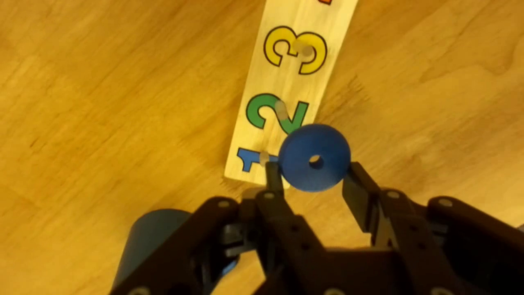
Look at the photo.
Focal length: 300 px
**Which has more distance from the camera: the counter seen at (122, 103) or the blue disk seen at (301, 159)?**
the counter

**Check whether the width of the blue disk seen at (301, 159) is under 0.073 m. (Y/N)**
Y

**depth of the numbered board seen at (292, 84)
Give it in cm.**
approx. 21.4 cm

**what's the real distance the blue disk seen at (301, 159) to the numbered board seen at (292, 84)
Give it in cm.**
approx. 7.2 cm

